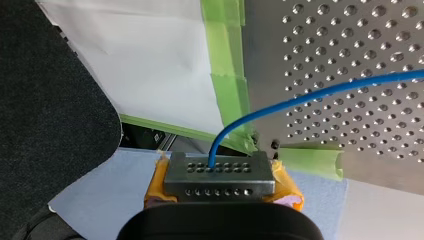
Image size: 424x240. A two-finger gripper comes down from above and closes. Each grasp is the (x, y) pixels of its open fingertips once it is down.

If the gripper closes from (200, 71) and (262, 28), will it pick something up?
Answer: No

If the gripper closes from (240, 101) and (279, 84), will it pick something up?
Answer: No

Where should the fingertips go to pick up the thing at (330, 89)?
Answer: [[297, 87], [354, 62]]

